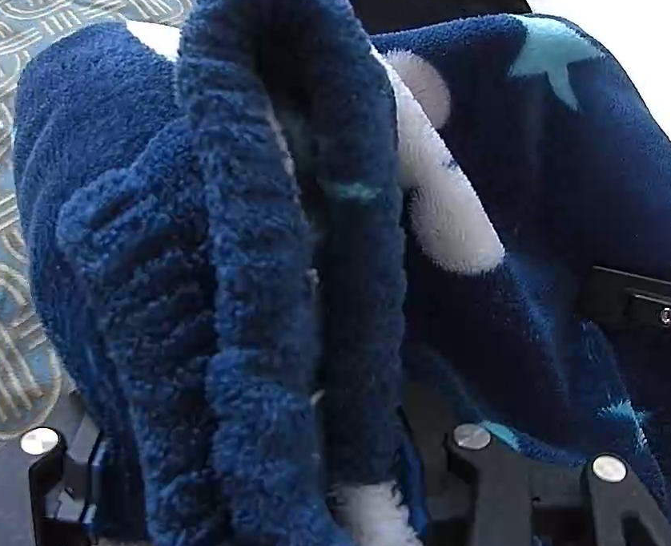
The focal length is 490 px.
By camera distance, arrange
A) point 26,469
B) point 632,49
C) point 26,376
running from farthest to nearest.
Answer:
point 632,49, point 26,376, point 26,469

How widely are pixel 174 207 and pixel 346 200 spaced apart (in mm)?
27

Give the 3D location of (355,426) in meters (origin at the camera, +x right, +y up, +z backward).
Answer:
(0.004, -0.025, -0.079)

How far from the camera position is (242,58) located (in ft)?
0.233

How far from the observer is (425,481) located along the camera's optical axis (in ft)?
0.255

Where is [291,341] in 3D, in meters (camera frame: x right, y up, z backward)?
(-0.006, -0.010, -0.070)

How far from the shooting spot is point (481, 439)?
85mm

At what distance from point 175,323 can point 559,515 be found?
7.3 centimetres

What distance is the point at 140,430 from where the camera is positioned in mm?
67

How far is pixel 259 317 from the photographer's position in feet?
0.223

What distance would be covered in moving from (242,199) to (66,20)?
254 mm

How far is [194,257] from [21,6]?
27.5cm

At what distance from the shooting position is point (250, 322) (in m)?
0.068

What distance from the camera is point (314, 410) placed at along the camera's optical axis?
7.8 centimetres

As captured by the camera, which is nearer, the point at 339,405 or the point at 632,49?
the point at 339,405

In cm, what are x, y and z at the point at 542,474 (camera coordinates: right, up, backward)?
(3.9, -3.7, -8.0)

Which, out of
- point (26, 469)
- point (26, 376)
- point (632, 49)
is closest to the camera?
point (26, 469)

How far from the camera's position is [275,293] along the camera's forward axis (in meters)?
0.068

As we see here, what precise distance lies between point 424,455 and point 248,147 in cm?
6.0

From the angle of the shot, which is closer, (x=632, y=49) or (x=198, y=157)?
(x=198, y=157)

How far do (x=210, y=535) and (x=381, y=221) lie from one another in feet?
0.180

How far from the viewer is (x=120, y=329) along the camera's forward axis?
68 millimetres

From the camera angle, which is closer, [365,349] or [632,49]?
[365,349]
